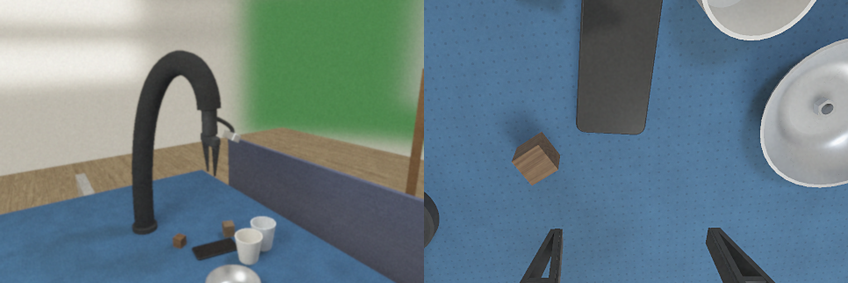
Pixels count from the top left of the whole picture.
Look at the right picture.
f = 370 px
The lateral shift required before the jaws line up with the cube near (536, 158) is 6 cm left.
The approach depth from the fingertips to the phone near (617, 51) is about 24 cm.
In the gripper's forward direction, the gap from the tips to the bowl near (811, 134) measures 25 cm.
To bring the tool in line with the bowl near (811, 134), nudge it right.
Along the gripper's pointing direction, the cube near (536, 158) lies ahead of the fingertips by 22 cm.
